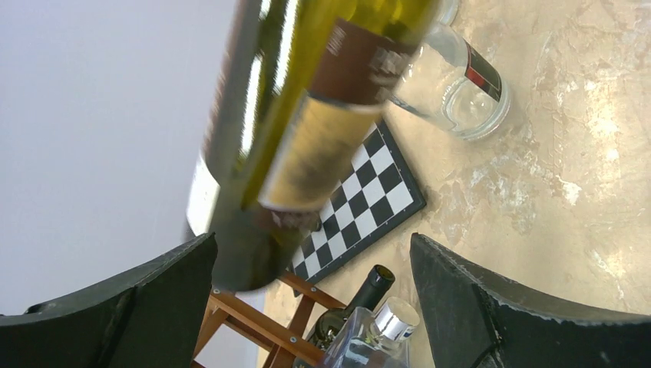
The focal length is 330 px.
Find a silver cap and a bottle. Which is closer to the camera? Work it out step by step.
Silver cap: pixel (396, 316), depth ≈ 27.7 cm
Bottle: pixel (319, 53), depth ≈ 13.0 cm
Compare the depths: 13.0 < 27.7
Closer to the camera: bottle
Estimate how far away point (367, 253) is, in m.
0.52
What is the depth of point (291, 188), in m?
0.17
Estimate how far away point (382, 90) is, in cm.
14.8
